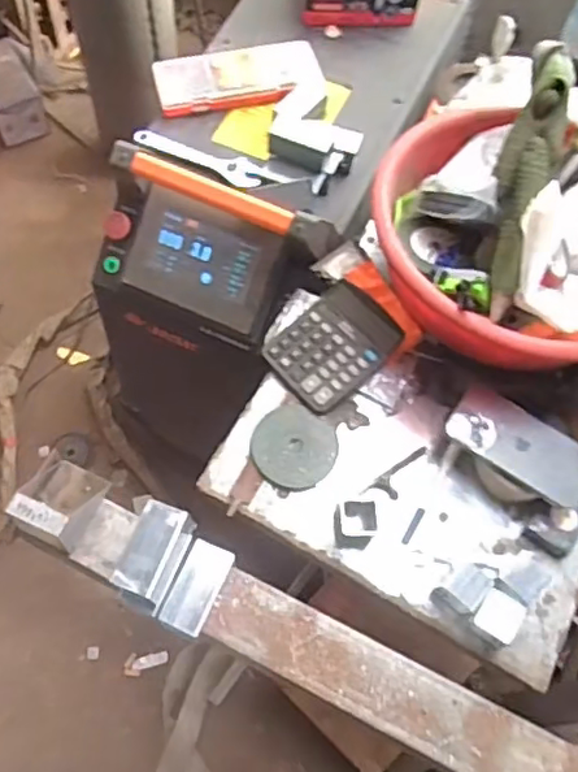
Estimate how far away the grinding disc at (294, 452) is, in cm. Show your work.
Opposite edges: (249, 446), (339, 446)
True size ≈ 10.5 cm
Size in pixels = 339 - 249 = 90 px
Focal length ≈ 730 px
Depth = focal length · true size / size in pixels = 730 · 10.5 / 90 = 85.2 cm
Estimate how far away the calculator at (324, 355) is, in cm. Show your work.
Opposite edges: (286, 388), (380, 306)
True size ≈ 15.3 cm
Size in pixels = √((380 - 286)² + (388 - 306)²) = 125 px
Depth = focal length · true size / size in pixels = 730 · 15.3 / 125 = 89.4 cm
